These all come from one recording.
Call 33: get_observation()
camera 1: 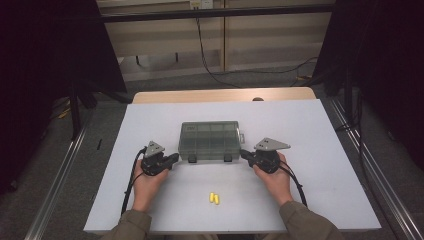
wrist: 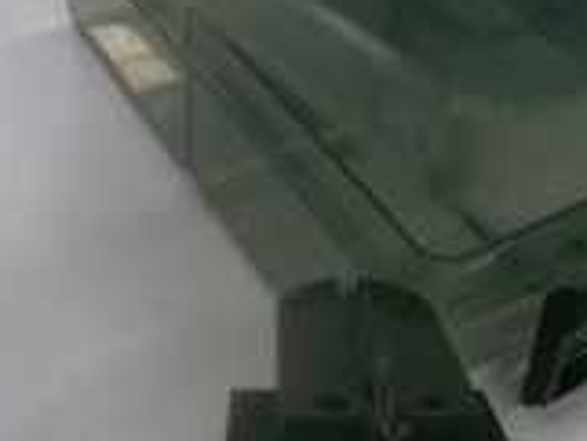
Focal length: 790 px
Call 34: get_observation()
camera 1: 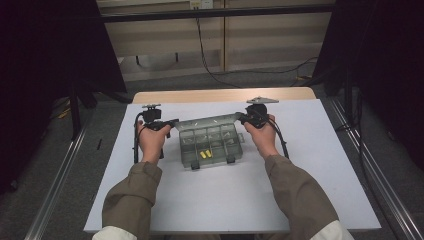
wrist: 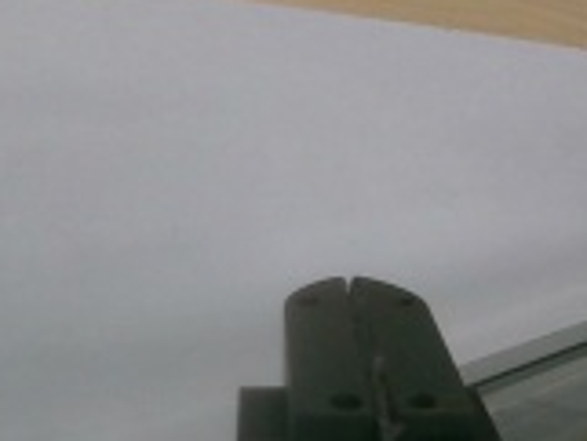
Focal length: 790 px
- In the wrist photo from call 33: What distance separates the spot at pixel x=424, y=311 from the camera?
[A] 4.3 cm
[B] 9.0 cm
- [B] 9.0 cm
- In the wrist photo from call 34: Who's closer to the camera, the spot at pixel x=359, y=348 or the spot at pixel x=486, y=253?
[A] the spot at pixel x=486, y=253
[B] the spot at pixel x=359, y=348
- [B] the spot at pixel x=359, y=348
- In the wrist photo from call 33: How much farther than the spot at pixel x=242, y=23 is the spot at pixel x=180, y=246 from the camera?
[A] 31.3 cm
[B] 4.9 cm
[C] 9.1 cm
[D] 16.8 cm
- [B] 4.9 cm
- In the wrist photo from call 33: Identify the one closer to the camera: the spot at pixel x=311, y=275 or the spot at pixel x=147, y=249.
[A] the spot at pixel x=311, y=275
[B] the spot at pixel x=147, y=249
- [A] the spot at pixel x=311, y=275
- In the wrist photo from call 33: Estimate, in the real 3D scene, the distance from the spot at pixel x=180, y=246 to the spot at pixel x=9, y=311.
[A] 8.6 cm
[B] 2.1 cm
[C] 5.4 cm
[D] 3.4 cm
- [D] 3.4 cm
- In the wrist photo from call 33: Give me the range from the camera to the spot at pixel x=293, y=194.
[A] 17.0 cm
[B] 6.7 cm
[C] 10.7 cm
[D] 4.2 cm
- [C] 10.7 cm
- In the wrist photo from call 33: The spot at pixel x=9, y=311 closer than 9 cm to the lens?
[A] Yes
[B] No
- [B] No
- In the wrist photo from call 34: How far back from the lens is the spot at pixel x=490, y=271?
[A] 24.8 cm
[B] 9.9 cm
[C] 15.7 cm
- [A] 24.8 cm
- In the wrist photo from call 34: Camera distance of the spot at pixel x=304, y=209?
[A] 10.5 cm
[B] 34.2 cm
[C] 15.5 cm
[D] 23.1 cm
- [D] 23.1 cm
